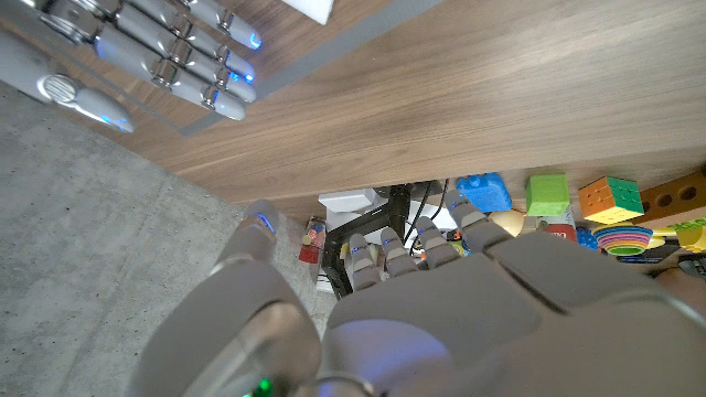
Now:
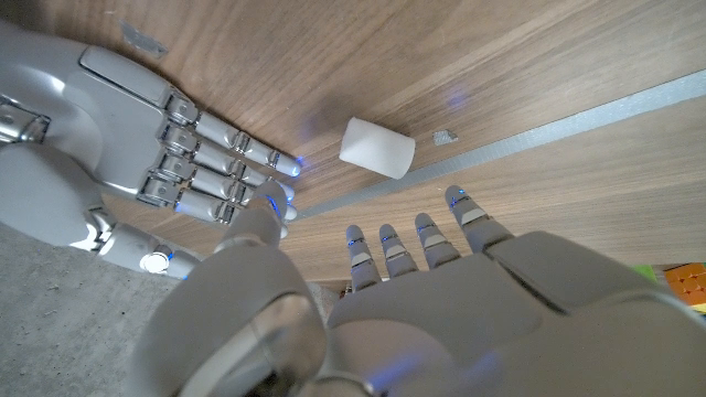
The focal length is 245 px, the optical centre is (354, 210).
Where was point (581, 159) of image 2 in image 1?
[493, 15]
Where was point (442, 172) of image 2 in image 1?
[374, 33]
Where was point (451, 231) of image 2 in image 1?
[391, 121]
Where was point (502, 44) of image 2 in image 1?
out of view
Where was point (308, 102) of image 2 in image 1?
out of view
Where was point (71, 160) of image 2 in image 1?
out of view
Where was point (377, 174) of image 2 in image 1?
[313, 36]
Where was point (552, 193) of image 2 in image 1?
[472, 65]
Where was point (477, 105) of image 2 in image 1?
out of view
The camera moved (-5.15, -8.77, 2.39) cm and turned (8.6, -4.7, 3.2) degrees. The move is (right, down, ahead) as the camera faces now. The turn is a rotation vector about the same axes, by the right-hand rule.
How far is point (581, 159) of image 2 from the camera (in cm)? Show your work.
In image 1: (493, 15)
Lens distortion: small, but non-square pixels can throw off triangulation
Depth by eye ≈ 19.0 cm
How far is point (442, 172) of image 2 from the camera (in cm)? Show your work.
In image 1: (374, 33)
Lens distortion: small, but non-square pixels can throw off triangulation
Depth by eye ≈ 22.9 cm
